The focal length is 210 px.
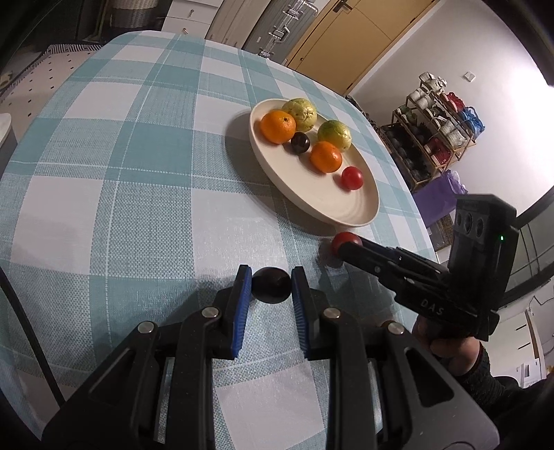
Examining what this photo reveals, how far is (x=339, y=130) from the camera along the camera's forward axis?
0.289 meters

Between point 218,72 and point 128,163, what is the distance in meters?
0.260

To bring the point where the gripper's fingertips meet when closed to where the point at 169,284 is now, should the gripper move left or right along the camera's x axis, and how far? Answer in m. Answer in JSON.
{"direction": "left", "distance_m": 0.072}

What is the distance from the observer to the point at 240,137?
24.5 centimetres

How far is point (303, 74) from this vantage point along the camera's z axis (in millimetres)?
2212

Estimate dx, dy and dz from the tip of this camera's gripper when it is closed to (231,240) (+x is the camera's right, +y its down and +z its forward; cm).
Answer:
(-3.4, -1.5, 4.6)

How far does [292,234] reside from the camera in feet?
0.702

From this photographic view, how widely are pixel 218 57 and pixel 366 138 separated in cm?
41.7

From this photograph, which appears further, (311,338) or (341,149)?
(341,149)

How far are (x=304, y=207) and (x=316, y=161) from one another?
9.3 centimetres

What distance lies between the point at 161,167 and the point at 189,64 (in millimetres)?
252

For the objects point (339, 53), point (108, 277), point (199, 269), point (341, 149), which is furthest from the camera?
point (339, 53)

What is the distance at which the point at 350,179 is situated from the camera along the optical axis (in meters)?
0.286

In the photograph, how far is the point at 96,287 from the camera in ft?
0.336

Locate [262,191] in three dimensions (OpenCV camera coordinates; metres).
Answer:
(-0.009, -0.027, 0.222)

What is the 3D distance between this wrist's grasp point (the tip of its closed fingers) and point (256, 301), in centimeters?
4.7

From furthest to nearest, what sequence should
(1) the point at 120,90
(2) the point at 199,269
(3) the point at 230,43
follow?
(3) the point at 230,43 > (1) the point at 120,90 > (2) the point at 199,269

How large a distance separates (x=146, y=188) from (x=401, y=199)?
49.6 cm

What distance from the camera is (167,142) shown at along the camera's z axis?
18.9 cm

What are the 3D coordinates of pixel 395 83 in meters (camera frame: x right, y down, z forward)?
(1.516, -1.617, 1.889)

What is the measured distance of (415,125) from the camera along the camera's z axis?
5.116 feet

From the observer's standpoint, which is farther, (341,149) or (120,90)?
(341,149)

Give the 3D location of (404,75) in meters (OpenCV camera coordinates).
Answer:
(1.601, -1.704, 1.764)

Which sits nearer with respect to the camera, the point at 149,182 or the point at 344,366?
the point at 344,366

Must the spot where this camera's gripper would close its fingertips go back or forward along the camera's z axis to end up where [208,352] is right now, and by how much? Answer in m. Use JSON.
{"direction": "back", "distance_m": 0.072}

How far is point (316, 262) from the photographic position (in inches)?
8.33

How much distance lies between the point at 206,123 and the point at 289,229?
15.8cm
